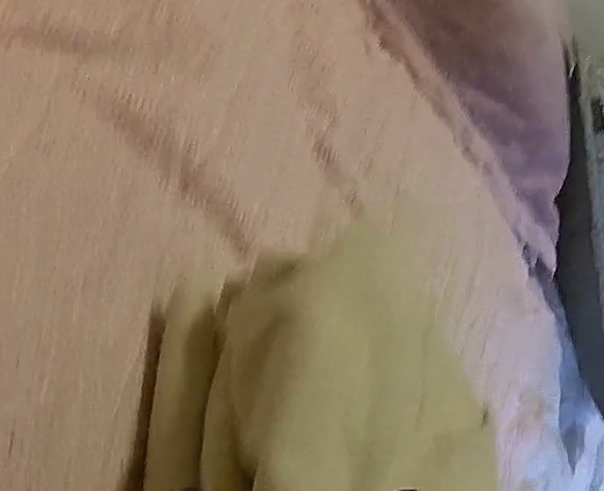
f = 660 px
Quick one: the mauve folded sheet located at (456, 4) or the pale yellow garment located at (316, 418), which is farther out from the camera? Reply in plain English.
As for the pale yellow garment located at (316, 418) and the mauve folded sheet located at (456, 4), the farther away is the mauve folded sheet.

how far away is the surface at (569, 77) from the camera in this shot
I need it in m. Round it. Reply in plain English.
The distance between the lens and the surface at (569, 77) is 0.61 m.

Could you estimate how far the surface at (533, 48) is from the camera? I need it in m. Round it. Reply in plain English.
Seen from the camera, the surface at (533, 48) lies at a depth of 0.55 m.

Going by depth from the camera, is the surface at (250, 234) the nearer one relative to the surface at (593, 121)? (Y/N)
Y

